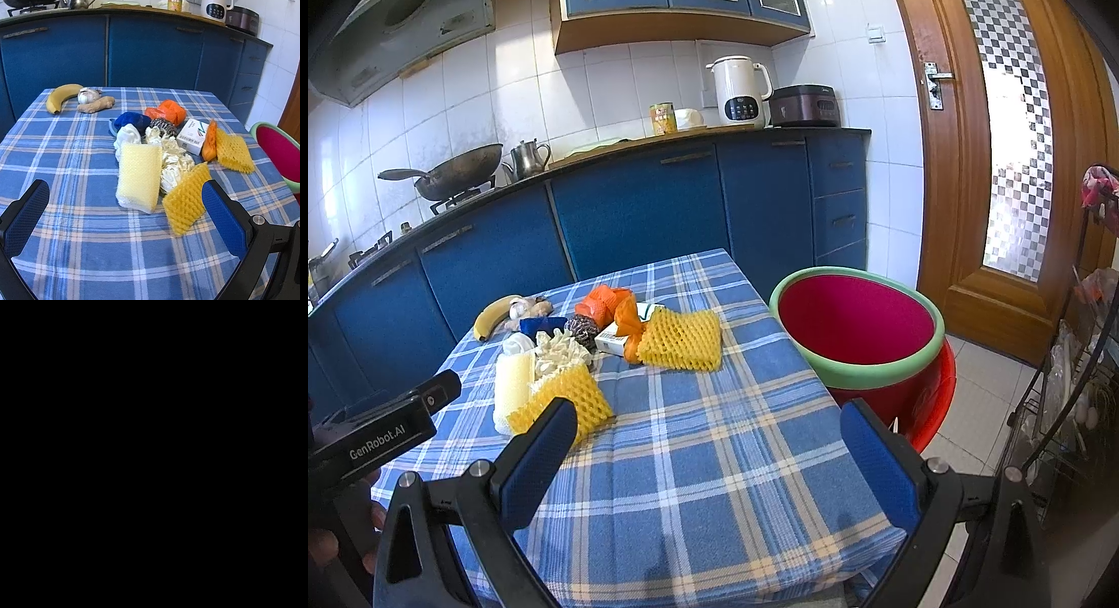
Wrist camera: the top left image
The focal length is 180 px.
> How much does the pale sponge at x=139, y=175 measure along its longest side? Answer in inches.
3.3
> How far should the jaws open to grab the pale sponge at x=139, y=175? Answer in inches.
2.0
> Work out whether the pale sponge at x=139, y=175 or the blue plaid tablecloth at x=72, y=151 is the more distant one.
blue plaid tablecloth
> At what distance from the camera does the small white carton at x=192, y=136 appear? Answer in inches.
12.5
